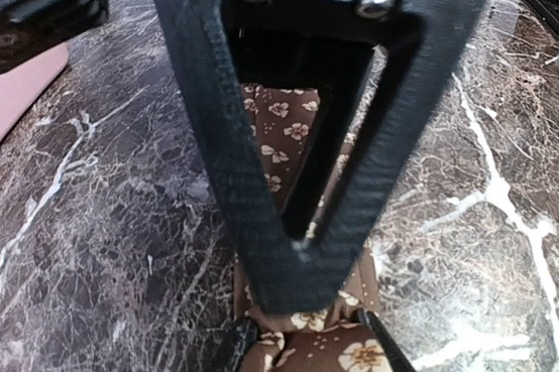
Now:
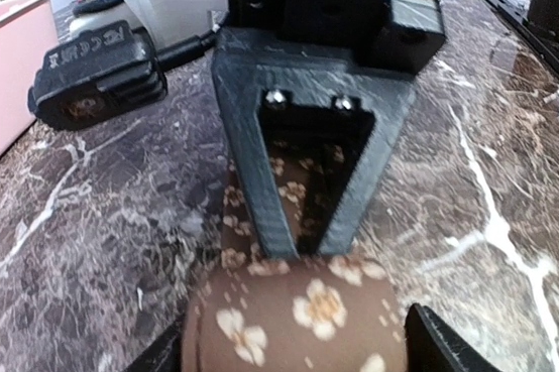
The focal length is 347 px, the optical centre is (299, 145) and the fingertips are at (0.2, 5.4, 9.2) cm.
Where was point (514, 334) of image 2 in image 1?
[513, 293]
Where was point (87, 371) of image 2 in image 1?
[102, 339]
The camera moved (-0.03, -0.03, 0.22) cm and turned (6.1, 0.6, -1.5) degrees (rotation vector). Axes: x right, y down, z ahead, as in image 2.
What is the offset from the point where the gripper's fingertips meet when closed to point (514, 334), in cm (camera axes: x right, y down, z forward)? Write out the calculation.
In image 1: (513, 293)
Lens distortion: too large to triangulate
Depth: about 9.5 cm
Right of the camera: about 7.7 cm
Down from the camera: about 6.8 cm
Offset = (right, down, depth) - fingertips = (7.7, 6.8, 9.5) - (0.2, 5.4, 9.2) = (7.5, 1.4, 0.3) cm
Would the fingertips close on that exact spot? no
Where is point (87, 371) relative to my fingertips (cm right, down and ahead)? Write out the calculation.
In image 1: (102, 339)
Lens distortion: too large to triangulate
Depth: about 8.7 cm
Right of the camera: about -7.4 cm
Down from the camera: about 7.9 cm
Offset = (right, down, depth) - fingertips = (-7.4, 7.9, 8.7) - (0.2, 5.4, 9.2) = (-7.6, 2.5, -0.5) cm
Would the fingertips close on that exact spot? no
